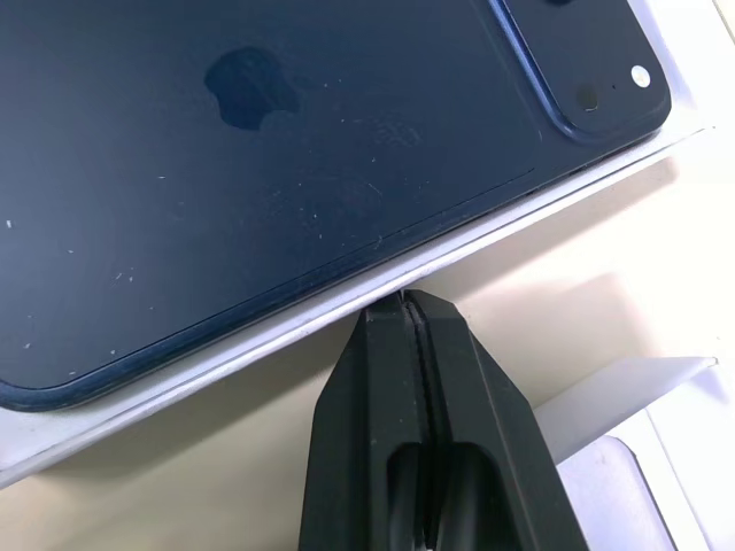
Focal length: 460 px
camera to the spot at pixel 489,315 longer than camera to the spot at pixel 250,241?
Yep.

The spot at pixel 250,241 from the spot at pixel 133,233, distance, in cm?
~2.0 cm

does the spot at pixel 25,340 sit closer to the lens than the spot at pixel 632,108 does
Yep.

